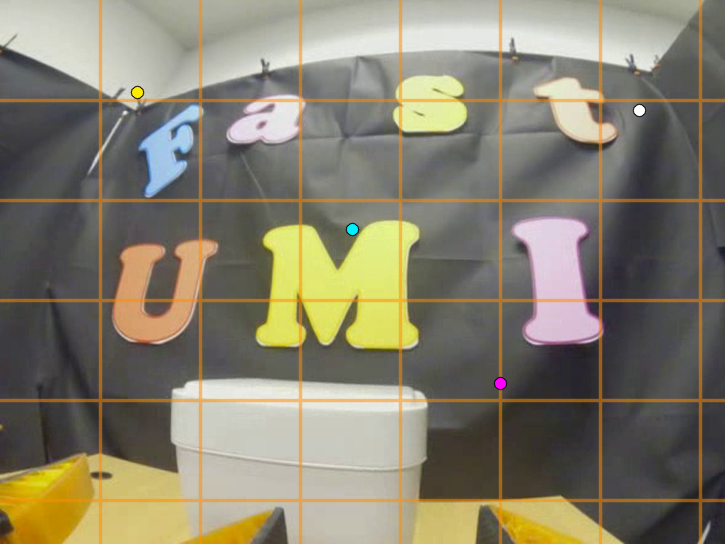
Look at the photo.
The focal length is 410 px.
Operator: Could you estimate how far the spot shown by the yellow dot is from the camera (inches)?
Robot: From the viewpoint of this photo, the spot shown by the yellow dot is 52.1 inches away.
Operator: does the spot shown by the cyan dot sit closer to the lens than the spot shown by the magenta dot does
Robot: no
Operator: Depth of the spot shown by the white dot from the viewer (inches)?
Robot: Along the camera's viewing axis, the spot shown by the white dot is 30.2 inches out.
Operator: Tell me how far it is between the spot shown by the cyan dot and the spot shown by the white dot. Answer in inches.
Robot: Taking depth into account, the spot shown by the cyan dot and the spot shown by the white dot are 33.4 inches apart.
